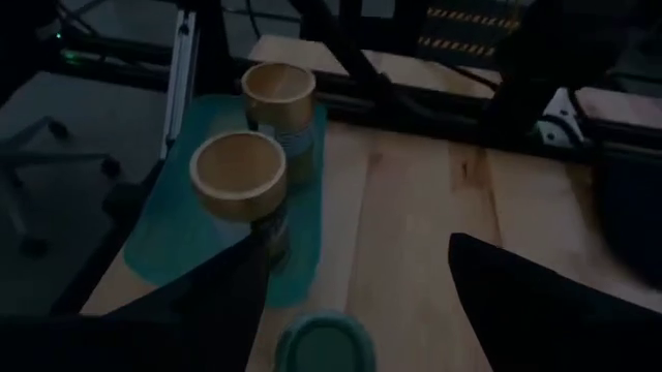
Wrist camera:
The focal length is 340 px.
Input: Say the depth of the lid @ (x=325, y=344).
Output: 15 centimetres.
Input: With depth held fixed, what translation aligns the gripper with the lid @ (x=325, y=344)?
Output: 1 centimetre left, 6 centimetres down.
Input: What is the separation between the fingertips and the teal tray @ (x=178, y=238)?
Output: 18 centimetres.
